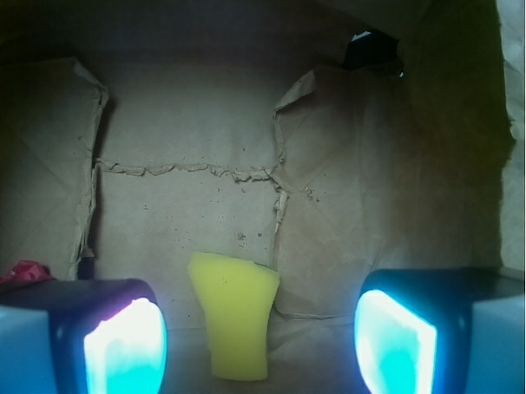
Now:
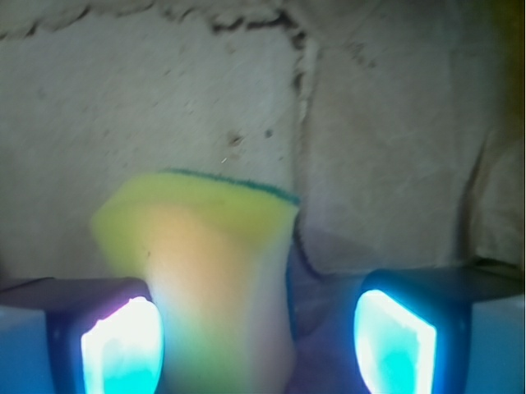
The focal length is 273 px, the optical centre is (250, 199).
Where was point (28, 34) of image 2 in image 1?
[141, 174]
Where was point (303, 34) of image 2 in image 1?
[280, 187]
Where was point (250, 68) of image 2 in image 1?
[252, 201]
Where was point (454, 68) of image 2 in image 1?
[364, 203]
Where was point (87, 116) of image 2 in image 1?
[168, 220]
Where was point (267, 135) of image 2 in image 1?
[259, 235]
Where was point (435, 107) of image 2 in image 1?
[352, 224]
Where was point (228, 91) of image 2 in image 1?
[240, 212]
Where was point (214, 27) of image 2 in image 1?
[236, 180]
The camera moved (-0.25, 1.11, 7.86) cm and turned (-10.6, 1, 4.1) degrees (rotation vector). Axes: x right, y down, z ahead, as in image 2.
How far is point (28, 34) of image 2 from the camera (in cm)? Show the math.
In image 1: (141, 174)
Lens distortion: too large to triangulate
Depth by eye ≈ 7.1 cm
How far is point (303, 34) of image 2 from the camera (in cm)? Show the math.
In image 1: (280, 187)
Lens distortion: too large to triangulate
Depth by eye ≈ 8.1 cm
